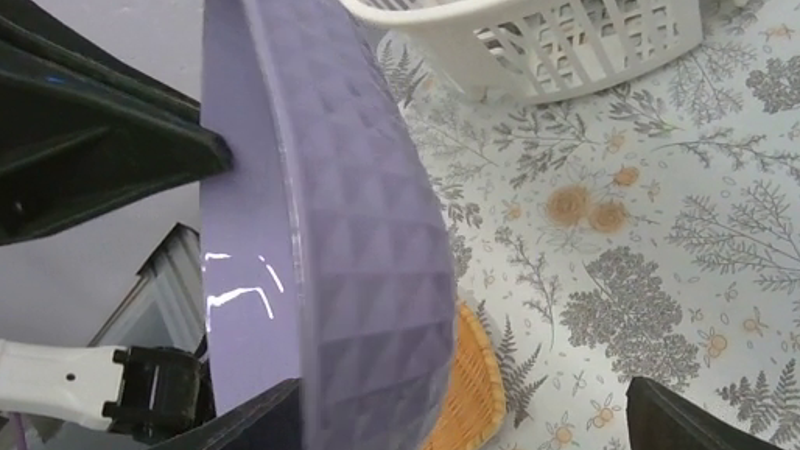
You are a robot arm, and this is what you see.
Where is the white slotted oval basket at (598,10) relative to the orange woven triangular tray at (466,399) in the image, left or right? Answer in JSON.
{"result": "right"}
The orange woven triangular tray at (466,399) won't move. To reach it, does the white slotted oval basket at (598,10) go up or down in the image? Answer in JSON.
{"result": "down"}
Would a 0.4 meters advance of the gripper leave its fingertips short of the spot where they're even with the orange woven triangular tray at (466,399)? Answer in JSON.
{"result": false}
